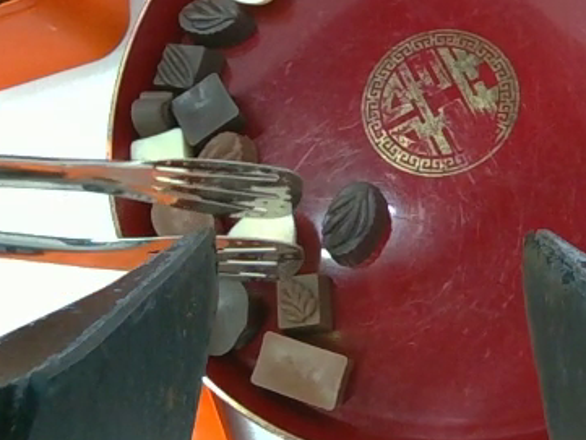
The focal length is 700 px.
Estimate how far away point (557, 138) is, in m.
0.289
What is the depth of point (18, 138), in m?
0.371
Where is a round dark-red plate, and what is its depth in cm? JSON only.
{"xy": [538, 56], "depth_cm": 30.3}
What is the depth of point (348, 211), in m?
0.292
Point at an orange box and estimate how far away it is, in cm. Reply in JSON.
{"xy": [12, 39], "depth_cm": 34.3}
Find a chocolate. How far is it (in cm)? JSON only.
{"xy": [356, 215], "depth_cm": 29.0}
